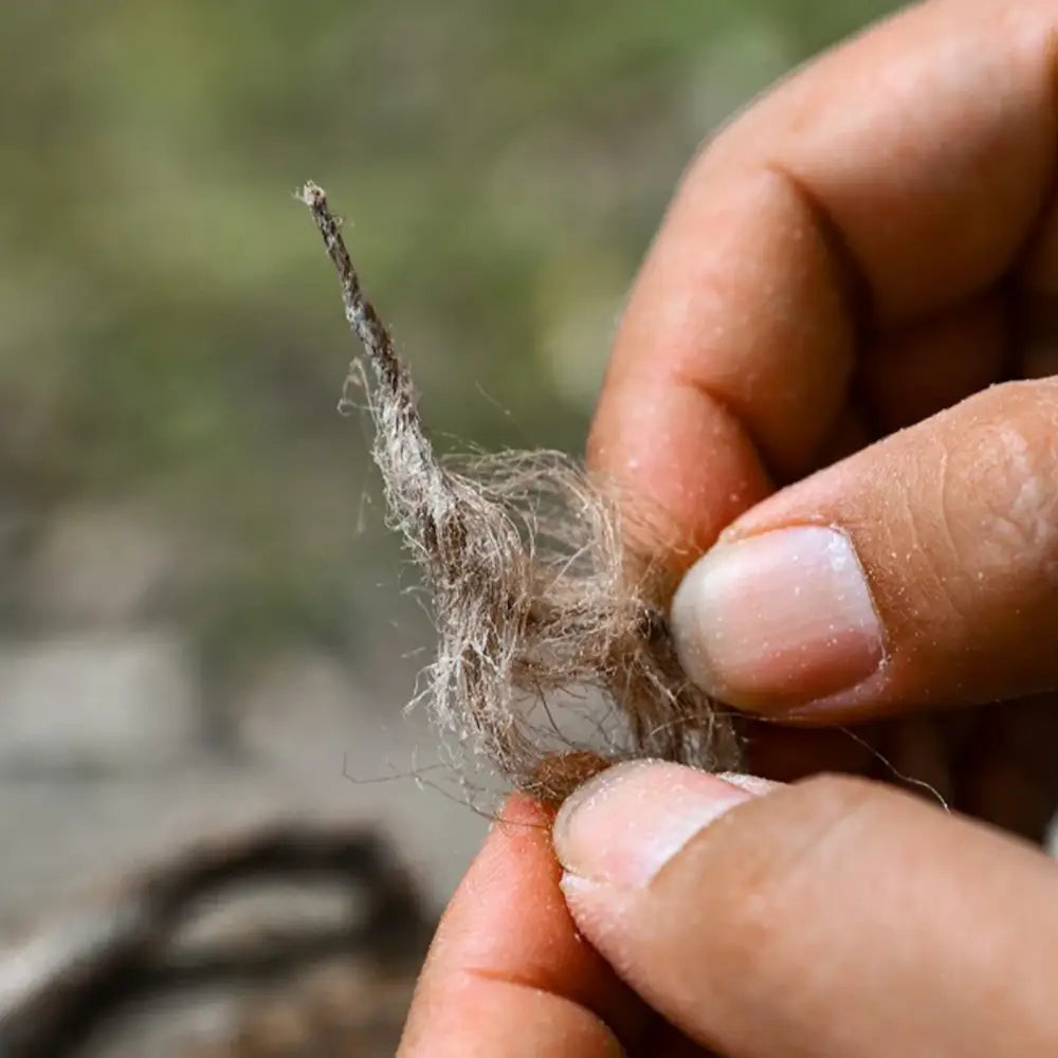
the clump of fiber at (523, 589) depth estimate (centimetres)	13.7
